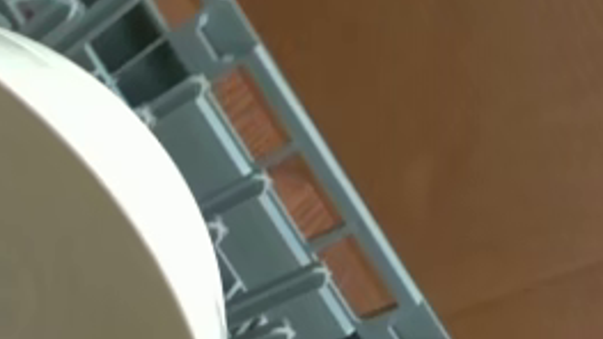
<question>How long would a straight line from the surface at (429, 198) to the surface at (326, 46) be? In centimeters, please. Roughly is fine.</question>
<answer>13 centimeters or so.</answer>
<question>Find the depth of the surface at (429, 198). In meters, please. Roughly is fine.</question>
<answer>Looks like 0.55 meters.</answer>
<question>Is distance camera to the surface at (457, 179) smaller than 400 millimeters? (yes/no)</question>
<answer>No</answer>
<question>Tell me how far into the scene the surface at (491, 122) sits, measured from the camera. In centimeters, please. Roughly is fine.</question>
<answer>I'd estimate 52 centimeters.</answer>
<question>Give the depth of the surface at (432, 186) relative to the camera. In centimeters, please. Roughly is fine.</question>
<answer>It's roughly 55 centimeters from the lens.</answer>
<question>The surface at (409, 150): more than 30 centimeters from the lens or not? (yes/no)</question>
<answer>Yes</answer>
